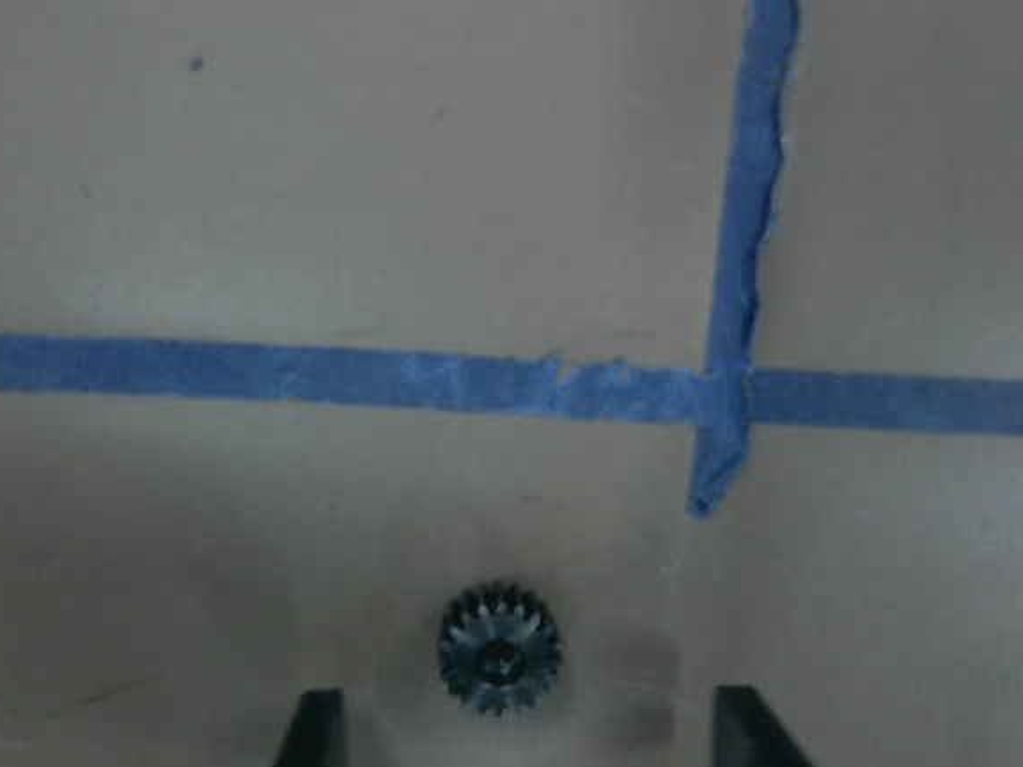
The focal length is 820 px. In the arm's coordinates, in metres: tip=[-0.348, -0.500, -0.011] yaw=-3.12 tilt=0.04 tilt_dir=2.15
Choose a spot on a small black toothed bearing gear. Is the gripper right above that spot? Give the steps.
Small black toothed bearing gear: at (499, 645)
Spot straight below the gripper: (526, 722)
Error right in the image ≈ -0.005 m
Error up in the image ≈ 0.020 m
Image right, in the arm's axes = (cos(yaw), sin(yaw)) = (cos(-3.12), sin(-3.12)) = (-1.000, -0.022)
Image up, in the arm's axes = (-sin(yaw), cos(yaw)) = (0.022, -1.000)
Move = error right × image right + error up × image up = -0.005 × (-1.000, -0.022) + 0.020 × (0.022, -1.000) = (0.005, -0.020) m
Target = tip + move = (-0.348, -0.500) + (0.005, -0.020) = (-0.343, -0.520) m
Length of the move = √(0.005² + (-0.020)²) = 0.021 m
Lined up (within 0.02 m)? 0.021 ≥ 0.02, so no
